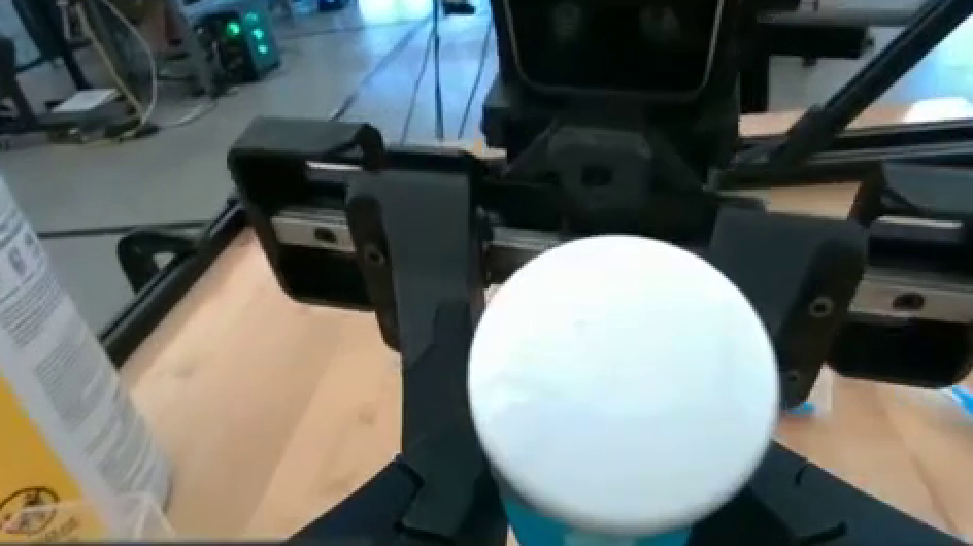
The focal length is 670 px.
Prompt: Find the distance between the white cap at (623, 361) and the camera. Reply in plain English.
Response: The depth of the white cap at (623, 361) is 5.0 cm.

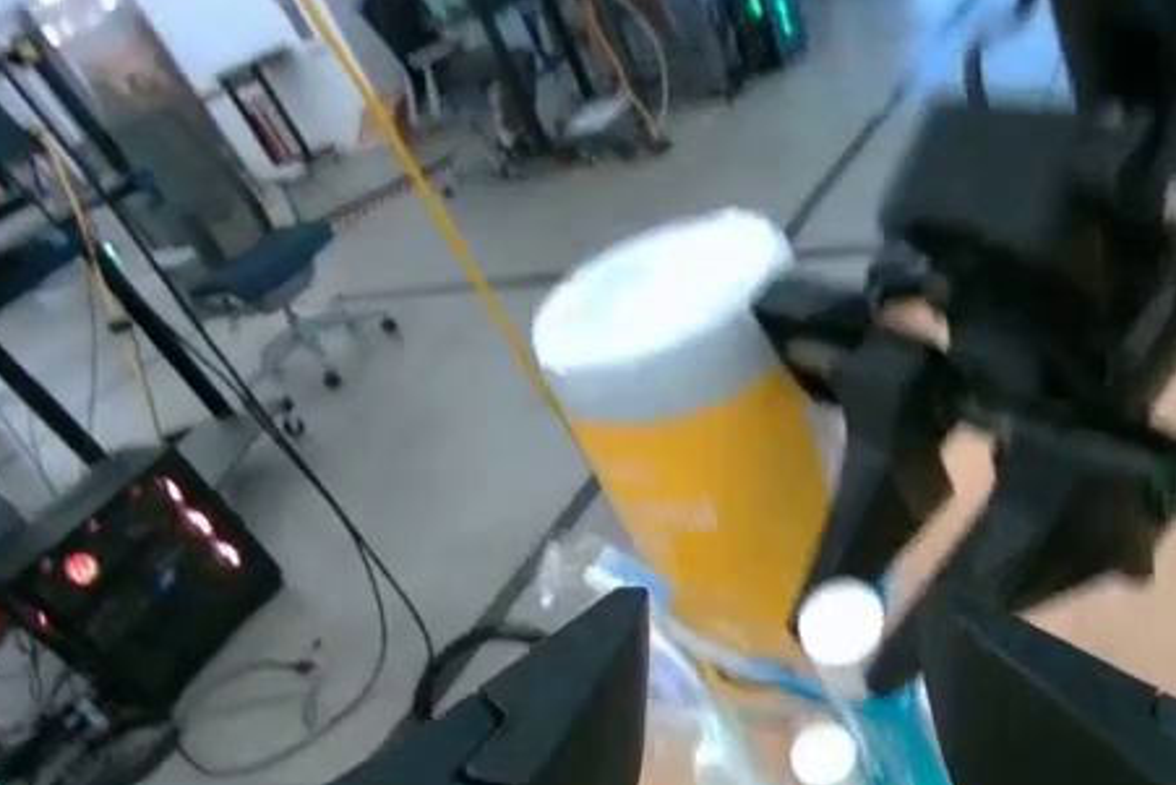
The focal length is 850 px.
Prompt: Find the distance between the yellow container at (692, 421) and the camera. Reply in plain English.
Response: The depth of the yellow container at (692, 421) is 30.2 cm.

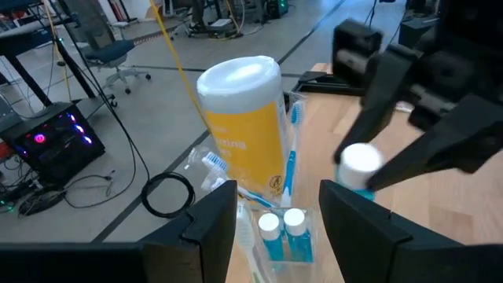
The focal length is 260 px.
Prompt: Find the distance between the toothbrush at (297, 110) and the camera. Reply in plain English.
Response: The depth of the toothbrush at (297, 110) is 32.9 cm.

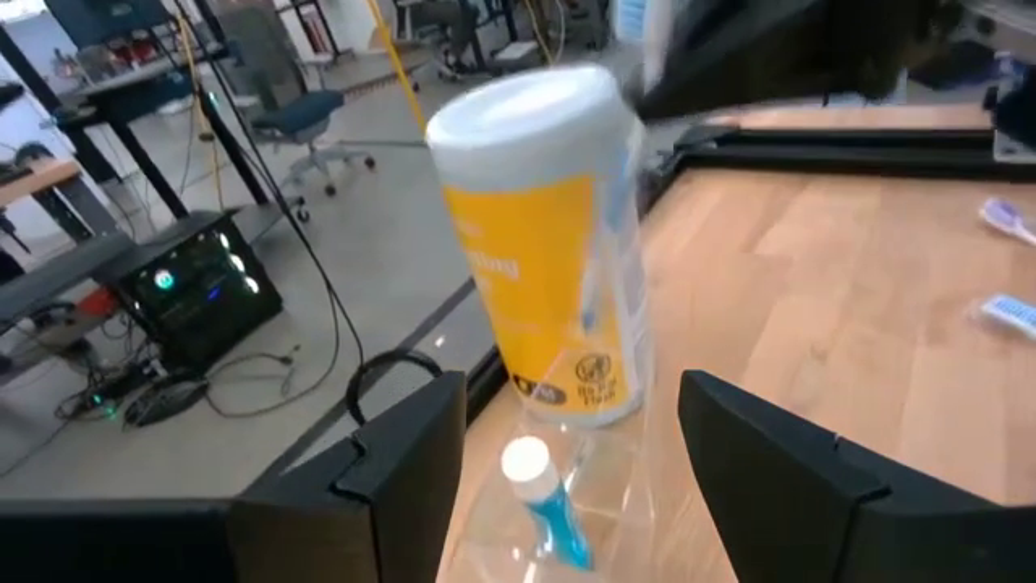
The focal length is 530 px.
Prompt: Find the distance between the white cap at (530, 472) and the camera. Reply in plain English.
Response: The depth of the white cap at (530, 472) is 23.1 cm.

